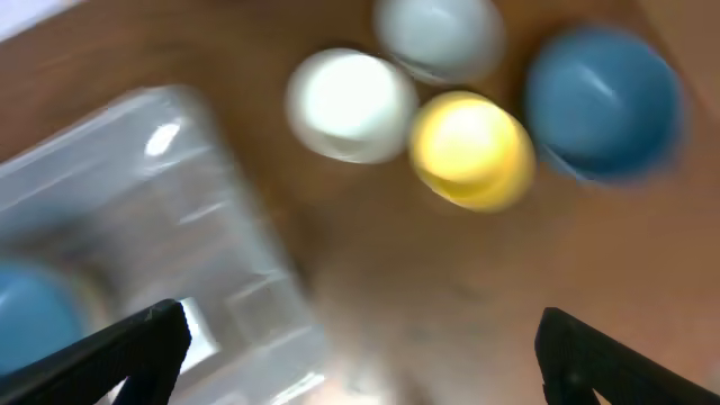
Question: how far ahead of the gripper tips is the pale bowl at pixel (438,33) along its axis
Answer: 41.7 cm ahead.

Question: gripper cam: up or down to line up with the pale bowl?
Answer: It's up.

Question: If I wanted my jaws lined up with the pale bowl, how far would I slide sideways?
Answer: I'd say 9.6 cm to the right.

